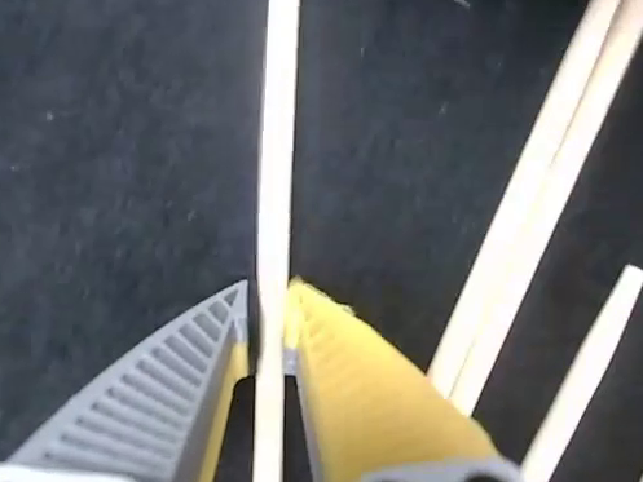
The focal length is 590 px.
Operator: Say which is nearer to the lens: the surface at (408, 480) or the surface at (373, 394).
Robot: the surface at (408, 480)
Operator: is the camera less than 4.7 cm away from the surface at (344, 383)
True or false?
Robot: false
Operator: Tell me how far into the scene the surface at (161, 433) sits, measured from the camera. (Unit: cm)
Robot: 8.9 cm
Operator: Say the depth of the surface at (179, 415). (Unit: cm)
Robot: 9.3 cm
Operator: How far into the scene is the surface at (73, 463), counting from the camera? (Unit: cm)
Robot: 8.2 cm
